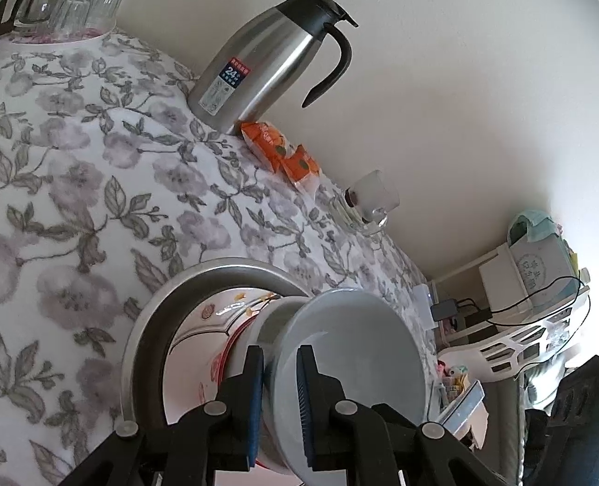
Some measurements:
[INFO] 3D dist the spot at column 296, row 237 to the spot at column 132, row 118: 11.7 inches
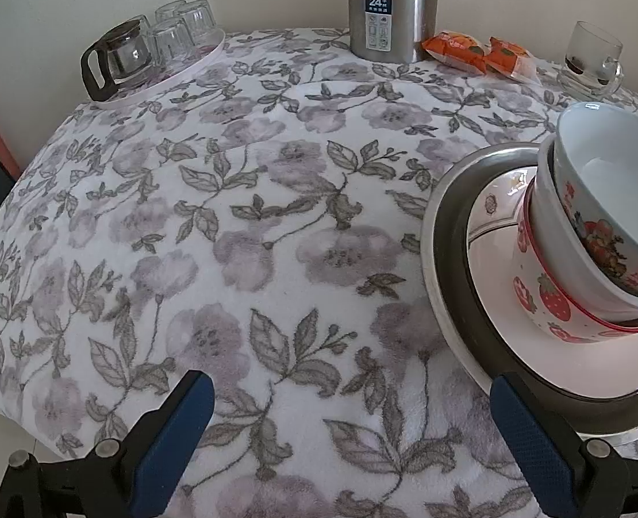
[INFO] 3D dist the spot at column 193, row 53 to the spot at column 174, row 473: 23.7 inches
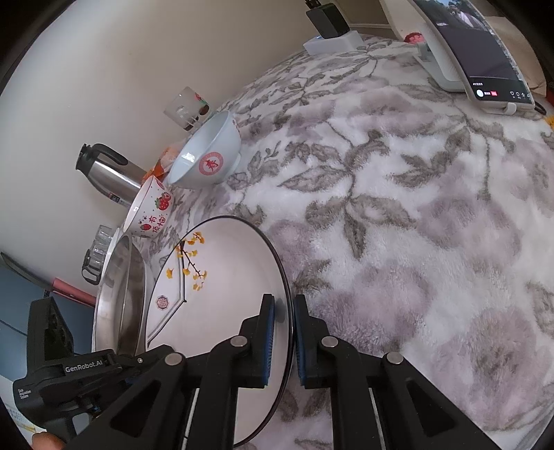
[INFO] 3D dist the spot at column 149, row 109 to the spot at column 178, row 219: 17.2 inches
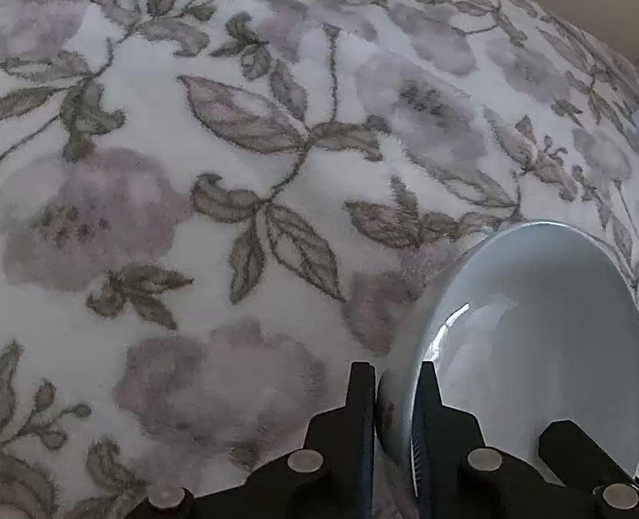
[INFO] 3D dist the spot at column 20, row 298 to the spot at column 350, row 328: 4.8 inches
